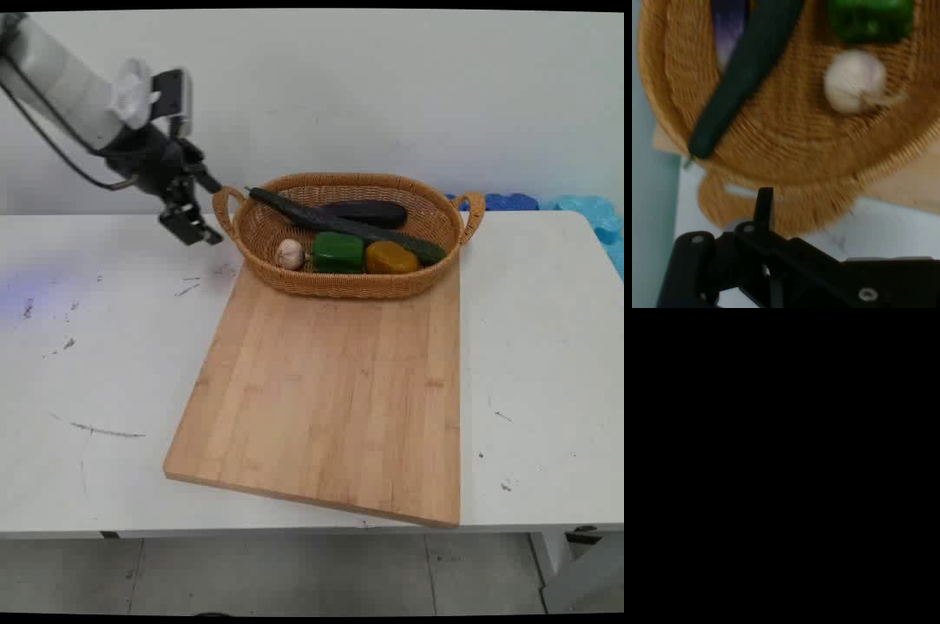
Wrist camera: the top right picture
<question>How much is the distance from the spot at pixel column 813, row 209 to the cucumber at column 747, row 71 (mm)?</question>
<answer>It comes to 128 mm.</answer>
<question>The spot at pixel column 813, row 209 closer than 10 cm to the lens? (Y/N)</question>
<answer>N.</answer>
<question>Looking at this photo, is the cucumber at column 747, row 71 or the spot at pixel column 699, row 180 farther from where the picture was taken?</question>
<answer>It's the spot at pixel column 699, row 180.</answer>
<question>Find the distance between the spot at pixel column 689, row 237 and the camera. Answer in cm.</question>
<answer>Somewhere near 13.5 cm.</answer>
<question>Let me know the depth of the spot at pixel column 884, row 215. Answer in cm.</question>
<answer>About 32.5 cm from the camera.</answer>
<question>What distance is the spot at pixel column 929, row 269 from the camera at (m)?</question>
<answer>Depth: 0.113 m.</answer>
